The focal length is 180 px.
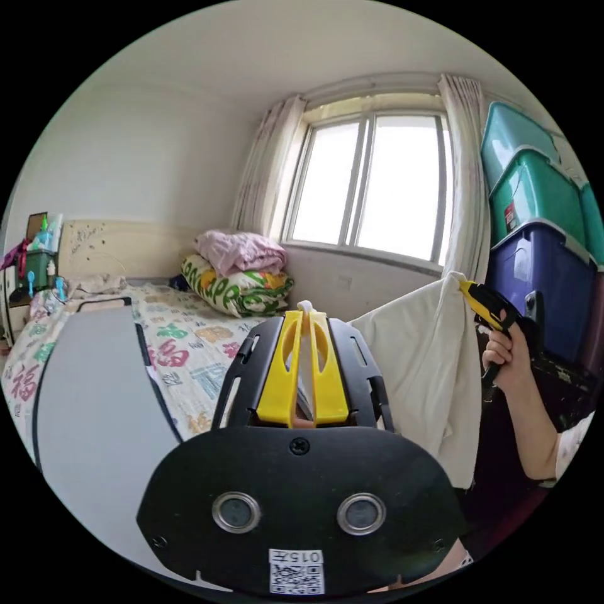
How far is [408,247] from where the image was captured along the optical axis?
1438 mm

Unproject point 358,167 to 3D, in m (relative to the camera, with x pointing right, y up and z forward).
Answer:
(0.600, 1.544, 1.519)

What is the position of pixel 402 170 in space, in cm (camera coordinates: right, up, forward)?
(101.3, 140.3, 130.0)

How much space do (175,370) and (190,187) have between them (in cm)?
253.6

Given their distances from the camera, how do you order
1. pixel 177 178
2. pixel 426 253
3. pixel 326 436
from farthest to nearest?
pixel 177 178
pixel 426 253
pixel 326 436

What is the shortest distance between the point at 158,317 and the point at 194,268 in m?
0.833

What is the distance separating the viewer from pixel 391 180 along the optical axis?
1400mm

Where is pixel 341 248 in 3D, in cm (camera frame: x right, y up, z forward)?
(35.9, 56.8, 160.5)

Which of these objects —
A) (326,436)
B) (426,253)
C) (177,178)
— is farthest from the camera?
(177,178)

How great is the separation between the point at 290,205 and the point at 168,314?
1.882 m

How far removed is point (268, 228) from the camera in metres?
1.929

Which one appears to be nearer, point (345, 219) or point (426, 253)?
point (426, 253)

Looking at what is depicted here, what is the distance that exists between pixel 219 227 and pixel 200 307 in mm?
1567

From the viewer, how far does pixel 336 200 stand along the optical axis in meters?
1.769

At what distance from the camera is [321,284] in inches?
64.60

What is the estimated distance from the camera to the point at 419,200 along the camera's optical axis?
1.288 m

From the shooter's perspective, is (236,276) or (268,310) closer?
(236,276)

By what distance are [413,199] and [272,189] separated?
1.557 meters

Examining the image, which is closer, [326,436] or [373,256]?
[326,436]

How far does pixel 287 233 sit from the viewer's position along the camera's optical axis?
2188 mm

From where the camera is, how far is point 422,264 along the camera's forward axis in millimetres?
1198

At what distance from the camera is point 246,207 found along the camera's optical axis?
6.838 ft

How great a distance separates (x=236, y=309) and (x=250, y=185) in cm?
180.6
